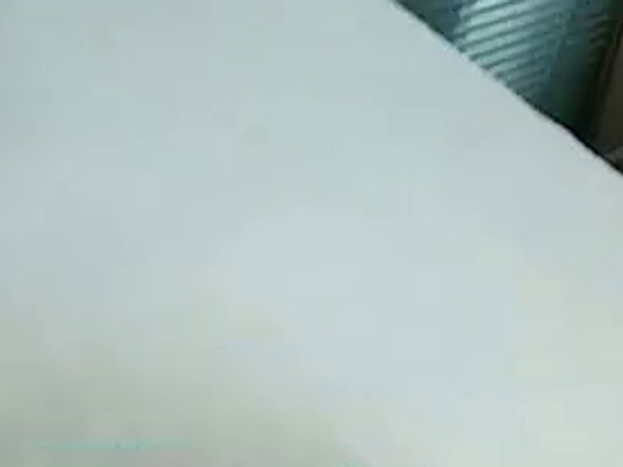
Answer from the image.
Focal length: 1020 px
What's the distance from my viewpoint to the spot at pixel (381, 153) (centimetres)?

54.3 centimetres

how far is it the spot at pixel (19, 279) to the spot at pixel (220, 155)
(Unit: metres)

0.122 metres

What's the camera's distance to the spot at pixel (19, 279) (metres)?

0.456 metres

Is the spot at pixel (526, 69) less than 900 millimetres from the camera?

no

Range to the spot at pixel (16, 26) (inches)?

22.8 inches

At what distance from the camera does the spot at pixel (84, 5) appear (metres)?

0.599 metres

